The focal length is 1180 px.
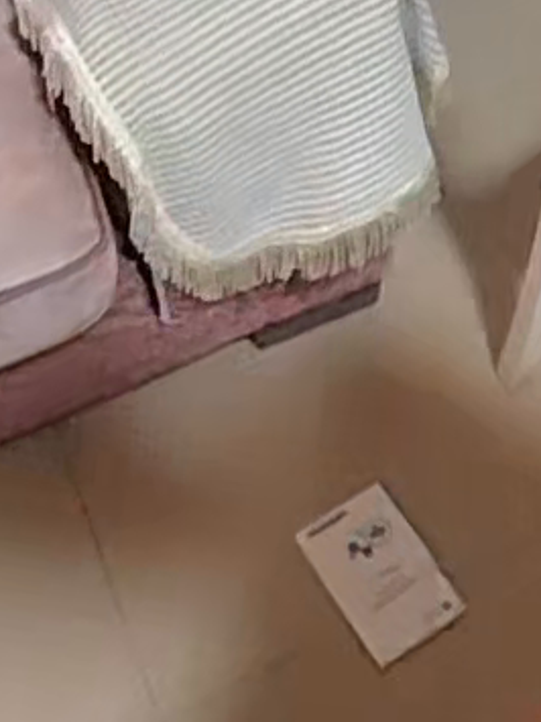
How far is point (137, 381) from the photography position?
53.41 inches

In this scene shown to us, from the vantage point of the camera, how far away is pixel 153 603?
4.309 feet

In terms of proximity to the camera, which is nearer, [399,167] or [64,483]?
[399,167]

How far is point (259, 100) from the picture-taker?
1.08 m

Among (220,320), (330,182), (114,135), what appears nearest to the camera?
(114,135)

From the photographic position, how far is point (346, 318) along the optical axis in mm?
1380

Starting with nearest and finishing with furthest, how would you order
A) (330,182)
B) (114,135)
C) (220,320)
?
(114,135), (330,182), (220,320)

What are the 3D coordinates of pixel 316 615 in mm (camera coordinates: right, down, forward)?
(50, 267, 1332)

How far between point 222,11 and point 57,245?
26.1cm

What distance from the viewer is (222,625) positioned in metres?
1.32

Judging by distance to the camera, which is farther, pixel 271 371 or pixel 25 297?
pixel 271 371

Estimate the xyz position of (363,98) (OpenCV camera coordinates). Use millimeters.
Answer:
(90, -255, 1125)

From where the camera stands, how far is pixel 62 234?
3.517 feet

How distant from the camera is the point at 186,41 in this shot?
1.04 metres

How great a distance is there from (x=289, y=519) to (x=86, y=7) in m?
0.62

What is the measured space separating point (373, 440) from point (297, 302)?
6.91 inches

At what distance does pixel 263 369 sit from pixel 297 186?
0.29m

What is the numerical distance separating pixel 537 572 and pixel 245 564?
314 mm

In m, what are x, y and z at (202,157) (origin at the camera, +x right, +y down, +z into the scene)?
(-0.064, -0.188, 1.080)

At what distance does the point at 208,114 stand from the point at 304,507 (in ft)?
1.58

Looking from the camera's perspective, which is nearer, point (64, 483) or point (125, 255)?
point (125, 255)

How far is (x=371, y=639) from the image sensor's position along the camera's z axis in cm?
125.7

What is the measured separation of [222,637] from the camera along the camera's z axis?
4.314 feet
